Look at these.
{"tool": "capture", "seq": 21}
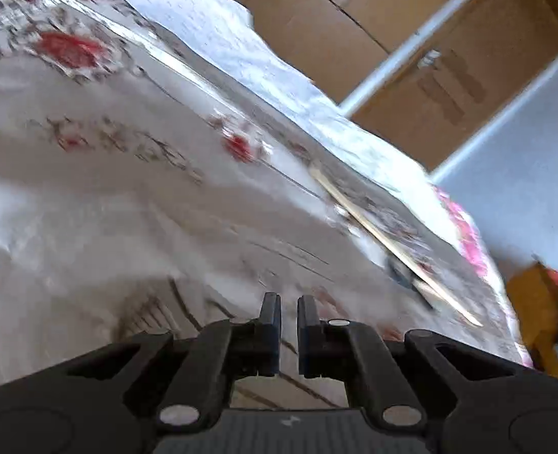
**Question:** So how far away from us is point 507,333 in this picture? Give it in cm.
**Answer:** 88.4 cm

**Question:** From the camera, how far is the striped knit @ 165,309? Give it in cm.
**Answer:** 25.9 cm

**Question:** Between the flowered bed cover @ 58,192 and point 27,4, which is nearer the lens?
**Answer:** the flowered bed cover @ 58,192

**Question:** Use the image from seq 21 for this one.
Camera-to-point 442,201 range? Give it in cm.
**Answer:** 122.3 cm

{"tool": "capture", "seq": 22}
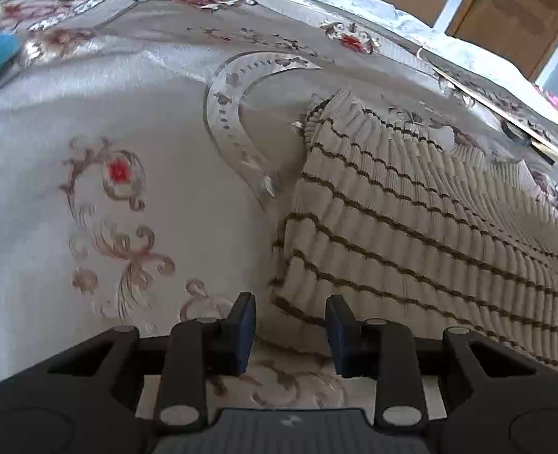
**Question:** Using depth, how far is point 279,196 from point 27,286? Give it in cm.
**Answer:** 15.9 cm

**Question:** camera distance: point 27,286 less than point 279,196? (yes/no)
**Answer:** yes

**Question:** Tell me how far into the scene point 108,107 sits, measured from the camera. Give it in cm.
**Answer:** 23.5 cm

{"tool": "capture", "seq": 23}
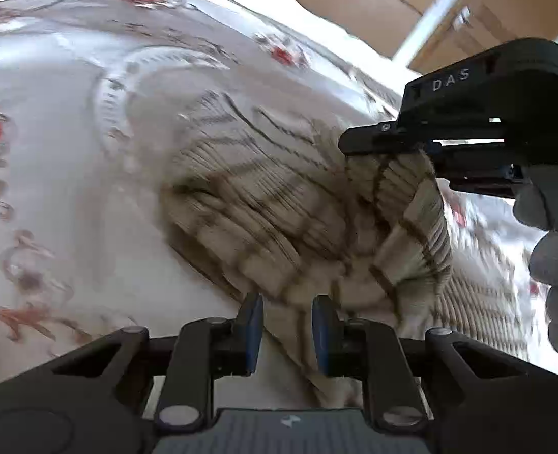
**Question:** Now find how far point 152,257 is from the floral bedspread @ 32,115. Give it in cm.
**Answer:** 13.1 cm

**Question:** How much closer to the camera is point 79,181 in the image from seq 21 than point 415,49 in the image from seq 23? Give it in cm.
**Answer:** 213.4 cm

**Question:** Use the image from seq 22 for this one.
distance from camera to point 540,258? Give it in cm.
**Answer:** 26.7 cm

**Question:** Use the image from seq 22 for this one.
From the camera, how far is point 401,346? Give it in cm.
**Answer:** 8.7 cm

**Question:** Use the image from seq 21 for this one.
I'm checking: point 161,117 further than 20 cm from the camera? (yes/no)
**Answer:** yes

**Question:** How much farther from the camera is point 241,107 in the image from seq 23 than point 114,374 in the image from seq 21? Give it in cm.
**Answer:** 26.7 cm

